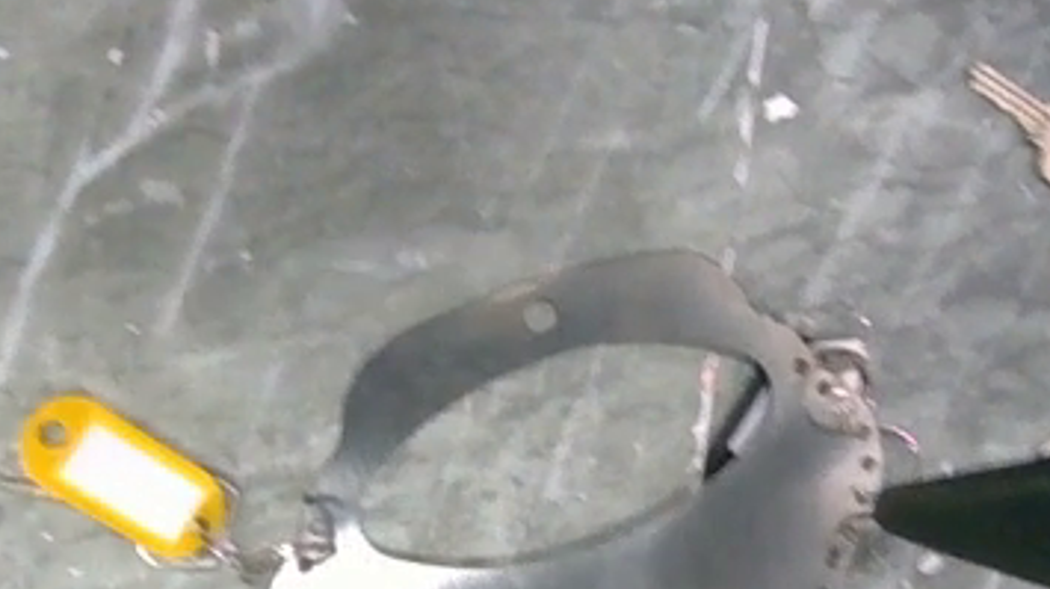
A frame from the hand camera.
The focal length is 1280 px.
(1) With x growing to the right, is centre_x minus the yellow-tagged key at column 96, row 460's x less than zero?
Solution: no
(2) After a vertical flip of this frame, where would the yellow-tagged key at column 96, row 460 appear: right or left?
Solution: left
